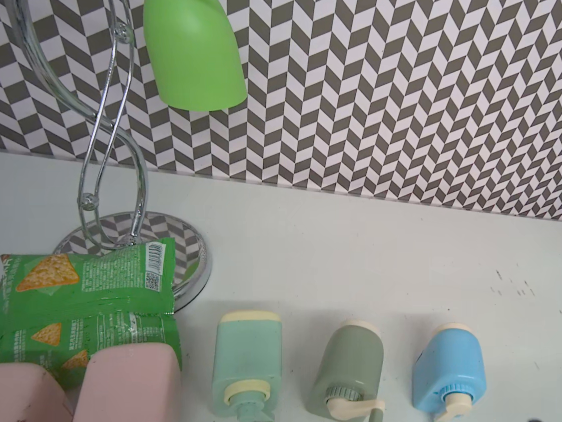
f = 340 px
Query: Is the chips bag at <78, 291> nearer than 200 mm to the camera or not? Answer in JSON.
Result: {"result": false}
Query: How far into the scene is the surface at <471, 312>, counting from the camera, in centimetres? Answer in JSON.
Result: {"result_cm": 44.3}
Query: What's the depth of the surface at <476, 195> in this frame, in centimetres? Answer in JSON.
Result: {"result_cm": 62.3}
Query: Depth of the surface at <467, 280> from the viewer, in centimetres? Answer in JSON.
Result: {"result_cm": 48.8}
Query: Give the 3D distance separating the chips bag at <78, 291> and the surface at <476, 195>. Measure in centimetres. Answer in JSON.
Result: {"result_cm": 64.0}
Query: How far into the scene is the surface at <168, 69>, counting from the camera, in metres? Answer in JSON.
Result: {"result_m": 0.357}
